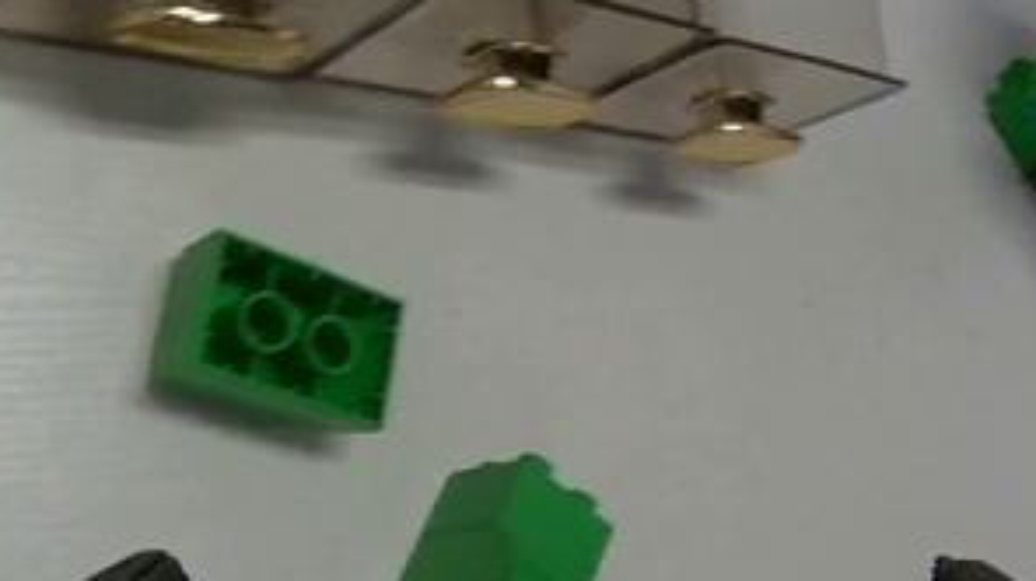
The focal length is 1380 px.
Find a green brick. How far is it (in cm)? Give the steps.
Position in the image: (267, 334)
Endpoints: (167, 304), (390, 365)
Size in pixels = sqrt((390 - 167)^2 + (365 - 304)^2) = 231 px
Real size: about 5.1 cm
Distance = focal length * real size / size in pixels = 1380 * 5.1 / 231 = 30.5 cm
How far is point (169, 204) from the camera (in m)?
0.31
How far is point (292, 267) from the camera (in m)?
0.30
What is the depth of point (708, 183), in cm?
43.0
